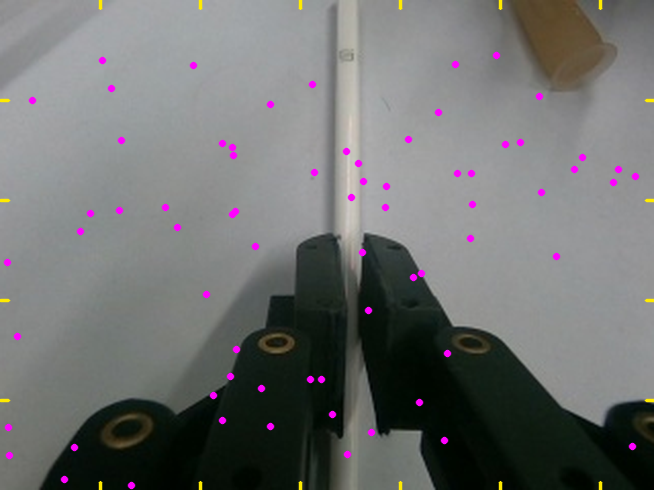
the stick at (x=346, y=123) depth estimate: 5.4 inches
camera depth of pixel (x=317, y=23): 6.0 inches
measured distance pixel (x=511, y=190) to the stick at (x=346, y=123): 2.2 inches
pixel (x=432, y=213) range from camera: 5.1 inches
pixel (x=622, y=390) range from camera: 4.6 inches
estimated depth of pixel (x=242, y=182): 4.7 inches
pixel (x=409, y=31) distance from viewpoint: 6.3 inches
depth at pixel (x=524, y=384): 2.4 inches
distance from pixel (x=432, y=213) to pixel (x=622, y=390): 2.7 inches
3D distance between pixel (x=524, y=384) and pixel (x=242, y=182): 3.4 inches
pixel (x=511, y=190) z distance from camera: 5.5 inches
